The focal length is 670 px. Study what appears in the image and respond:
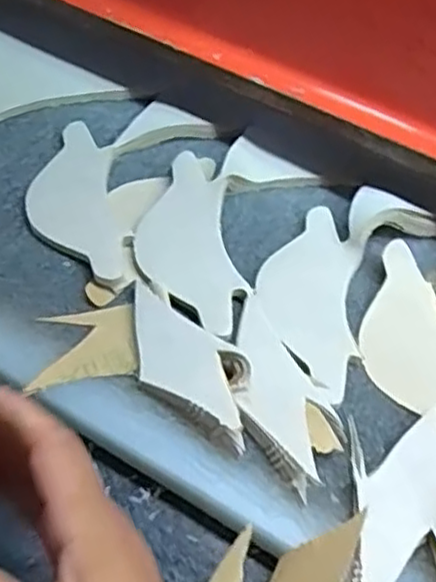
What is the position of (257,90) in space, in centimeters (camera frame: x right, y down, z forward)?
(3.3, -16.7, 54.2)

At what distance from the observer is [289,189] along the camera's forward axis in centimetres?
58.9

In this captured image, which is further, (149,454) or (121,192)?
(121,192)

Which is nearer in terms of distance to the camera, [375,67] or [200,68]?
[200,68]

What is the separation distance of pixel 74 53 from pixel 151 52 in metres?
0.09

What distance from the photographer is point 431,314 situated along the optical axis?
0.53 m

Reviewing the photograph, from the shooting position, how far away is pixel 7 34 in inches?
25.24

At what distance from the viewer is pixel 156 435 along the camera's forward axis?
18.50 inches

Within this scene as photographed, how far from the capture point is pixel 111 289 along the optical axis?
518mm

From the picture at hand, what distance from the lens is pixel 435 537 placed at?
43.9cm

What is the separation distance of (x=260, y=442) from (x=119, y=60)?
1.184 feet

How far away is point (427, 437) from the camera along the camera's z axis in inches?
18.52

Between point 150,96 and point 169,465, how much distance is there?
338mm

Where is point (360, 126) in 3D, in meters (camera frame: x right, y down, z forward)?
(0.114, -0.131, 0.524)

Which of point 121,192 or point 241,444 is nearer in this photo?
point 241,444

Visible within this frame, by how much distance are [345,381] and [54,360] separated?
0.680 ft

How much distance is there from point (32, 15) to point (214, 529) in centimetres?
47.0

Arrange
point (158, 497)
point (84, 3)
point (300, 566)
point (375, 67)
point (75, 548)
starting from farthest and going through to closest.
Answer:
point (375, 67) → point (84, 3) → point (158, 497) → point (300, 566) → point (75, 548)

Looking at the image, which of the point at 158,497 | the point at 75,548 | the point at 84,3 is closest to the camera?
the point at 75,548

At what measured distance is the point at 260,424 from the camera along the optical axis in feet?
1.52

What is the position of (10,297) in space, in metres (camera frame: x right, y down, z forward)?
(-0.155, 0.002, 0.511)

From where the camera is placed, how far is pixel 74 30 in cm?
59.4

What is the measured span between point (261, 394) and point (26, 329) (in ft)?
0.58
